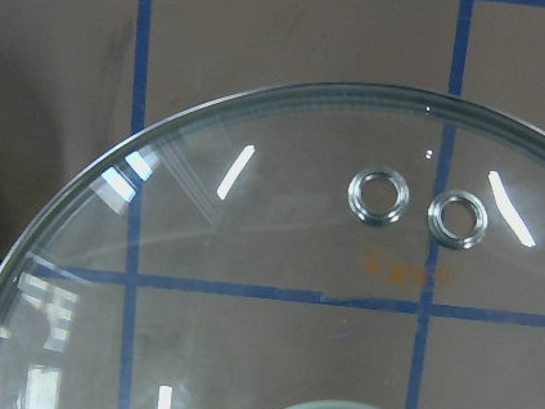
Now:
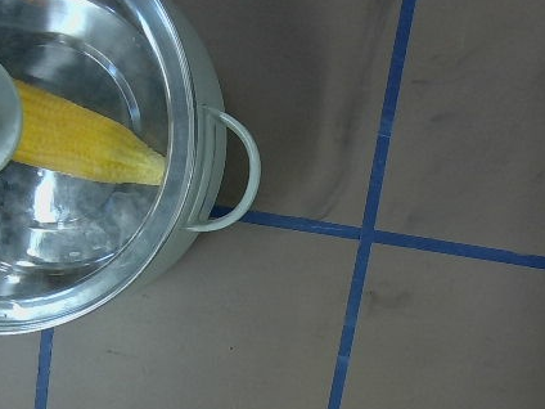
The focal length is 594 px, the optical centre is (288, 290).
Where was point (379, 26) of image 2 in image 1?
[116, 77]
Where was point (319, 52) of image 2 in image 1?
[61, 105]
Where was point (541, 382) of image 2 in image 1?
out of view
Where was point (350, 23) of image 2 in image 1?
[87, 76]
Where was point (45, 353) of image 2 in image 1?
out of view
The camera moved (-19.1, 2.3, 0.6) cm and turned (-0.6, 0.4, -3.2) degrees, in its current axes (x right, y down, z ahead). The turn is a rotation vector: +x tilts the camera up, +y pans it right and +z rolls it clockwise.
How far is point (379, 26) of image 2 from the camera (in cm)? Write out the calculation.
Same point in image 1: (116, 77)
Lens distortion: small
Without the rotation = (116, 77) rotated by (0.6, -0.4, 3.2) degrees = (123, 60)
Shift in x = 123 - 379 = -256 px
Pixels from centre = 123 - 288 = -165 px
Depth = (focal length * move right - pixels from centre * move ahead) / shift = (594 * (-19.1) - (-165) * 0.6) / (-256) = (-11345.4 - (-99)) / (-256) = -11246.4 / (-256) = 43.9 cm
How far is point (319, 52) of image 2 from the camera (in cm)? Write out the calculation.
Same point in image 1: (61, 105)
Lens distortion: small
Without the rotation = (61, 105) rotated by (0.6, -0.4, 3.2) degrees = (66, 85)
Shift in x = 66 - 319 = -253 px
Pixels from centre = 66 - 288 = -222 px
Depth = (focal length * move right - pixels from centre * move ahead) / shift = (594 * (-19.1) - (-222) * 0.6) / (-253) = (-11345.4 - (-133.2)) / (-253) = -11212.2 / (-253) = 44.3 cm
